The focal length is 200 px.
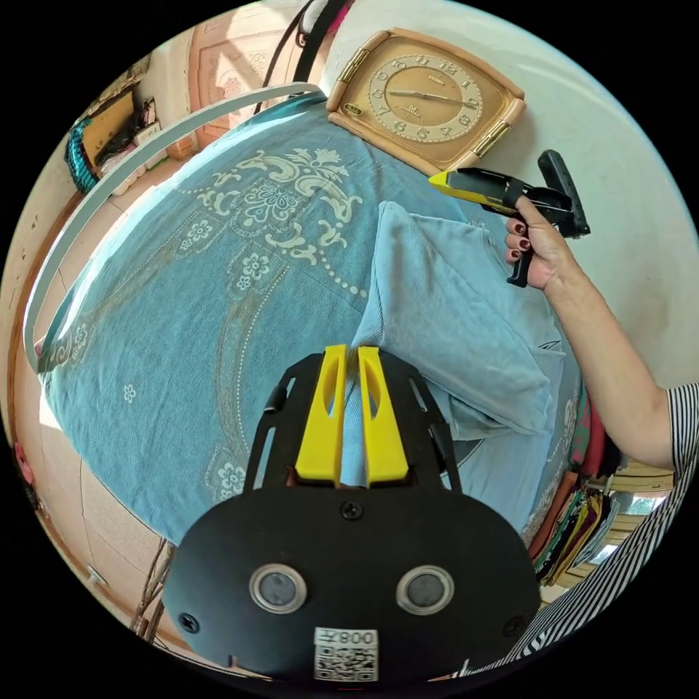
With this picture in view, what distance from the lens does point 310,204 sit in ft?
1.296

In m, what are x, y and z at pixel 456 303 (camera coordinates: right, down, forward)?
(0.253, -0.125, 0.457)

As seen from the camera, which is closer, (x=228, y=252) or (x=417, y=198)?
(x=228, y=252)

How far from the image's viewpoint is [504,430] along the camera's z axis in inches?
18.77

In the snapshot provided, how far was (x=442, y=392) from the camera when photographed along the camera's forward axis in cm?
40.9

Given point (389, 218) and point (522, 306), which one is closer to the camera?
point (389, 218)

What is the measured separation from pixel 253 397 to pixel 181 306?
0.726 feet

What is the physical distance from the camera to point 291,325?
0.359 meters

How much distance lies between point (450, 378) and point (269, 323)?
0.379 meters

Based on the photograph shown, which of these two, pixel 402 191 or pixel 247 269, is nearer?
pixel 247 269

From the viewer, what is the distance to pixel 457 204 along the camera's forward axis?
54.8 cm

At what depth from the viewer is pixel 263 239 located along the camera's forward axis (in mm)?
355

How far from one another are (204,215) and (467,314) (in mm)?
666

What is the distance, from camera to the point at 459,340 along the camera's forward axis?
1.435 ft

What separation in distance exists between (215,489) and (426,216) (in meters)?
0.815

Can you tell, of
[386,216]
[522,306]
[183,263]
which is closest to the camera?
[183,263]

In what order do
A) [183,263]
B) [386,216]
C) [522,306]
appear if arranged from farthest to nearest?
[522,306]
[386,216]
[183,263]

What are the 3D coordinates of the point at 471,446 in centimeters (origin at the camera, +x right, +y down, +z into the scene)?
(30.8, 24.2, 44.8)

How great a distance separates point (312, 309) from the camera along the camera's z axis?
14.67 inches

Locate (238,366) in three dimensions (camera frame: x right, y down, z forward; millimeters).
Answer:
(-200, 22, 321)

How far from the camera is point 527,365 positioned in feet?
1.726

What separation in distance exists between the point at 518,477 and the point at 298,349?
33.73 inches

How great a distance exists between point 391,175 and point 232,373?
0.689 meters
